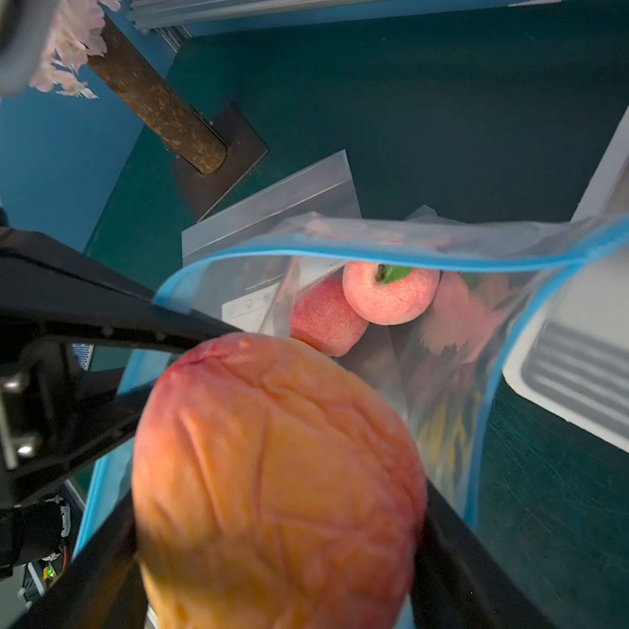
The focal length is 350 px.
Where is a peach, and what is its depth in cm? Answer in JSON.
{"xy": [276, 462], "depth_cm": 6.9}
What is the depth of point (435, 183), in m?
0.37
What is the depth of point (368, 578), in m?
0.07
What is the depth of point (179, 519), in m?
0.07
